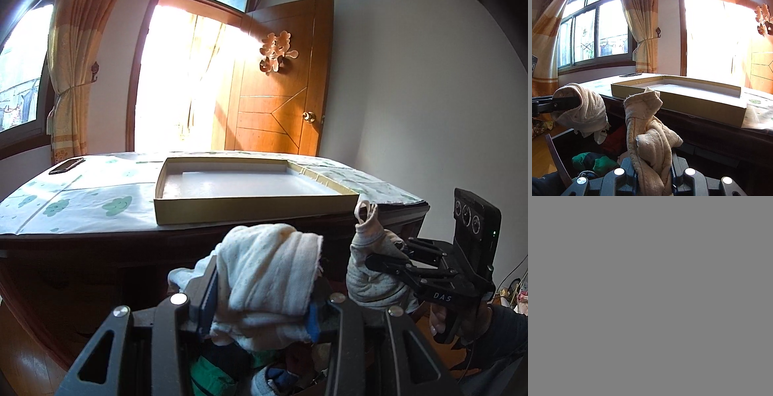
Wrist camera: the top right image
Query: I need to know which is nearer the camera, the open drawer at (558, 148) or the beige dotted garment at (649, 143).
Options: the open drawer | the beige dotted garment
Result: the beige dotted garment
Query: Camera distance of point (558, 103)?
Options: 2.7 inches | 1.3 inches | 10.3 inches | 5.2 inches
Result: 5.2 inches
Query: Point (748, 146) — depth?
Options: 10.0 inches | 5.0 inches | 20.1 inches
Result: 5.0 inches
